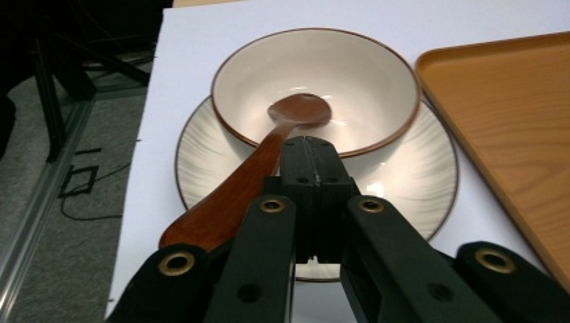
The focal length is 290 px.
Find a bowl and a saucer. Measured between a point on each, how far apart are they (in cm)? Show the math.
Bowl: at (334, 63), depth ~ 20.6 cm
Saucer: at (412, 179), depth ~ 19.5 cm
Offset in the image plane ~ 9.5 cm
Depth offset = 20.6 - 19.5 = 1.1 cm
Straight-line distance = sqrt(offset in the image plane**2 + depth offset**2) = sqrt(9.5**2 + 1.1**2) = 9.6 cm
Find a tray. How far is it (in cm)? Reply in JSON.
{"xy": [495, 84], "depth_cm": 26.3}
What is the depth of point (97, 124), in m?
1.20
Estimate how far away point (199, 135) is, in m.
0.21
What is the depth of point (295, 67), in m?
0.21
